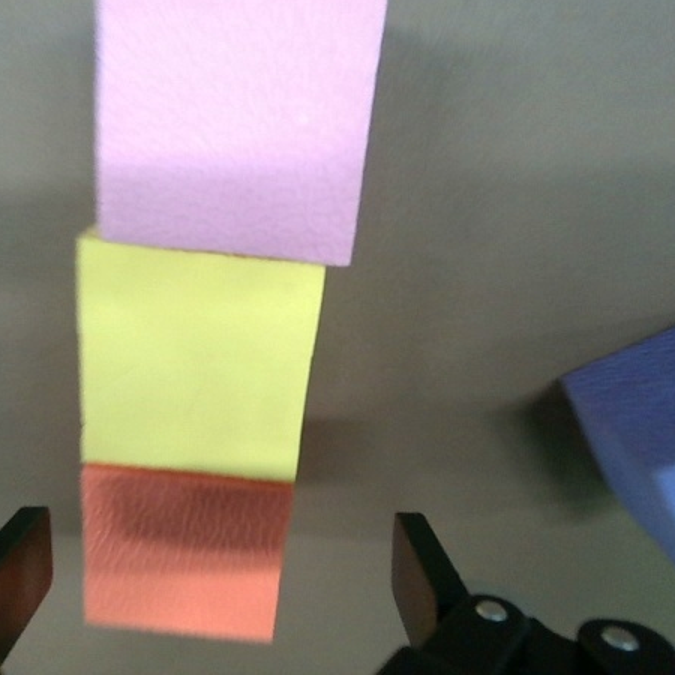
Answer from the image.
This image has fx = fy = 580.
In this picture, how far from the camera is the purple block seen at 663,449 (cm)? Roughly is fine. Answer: 16 centimeters
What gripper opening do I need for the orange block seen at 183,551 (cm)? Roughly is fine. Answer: 6 centimeters
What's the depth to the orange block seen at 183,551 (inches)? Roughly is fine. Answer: 7 inches
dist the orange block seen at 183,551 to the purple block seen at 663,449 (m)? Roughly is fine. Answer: 0.14 meters
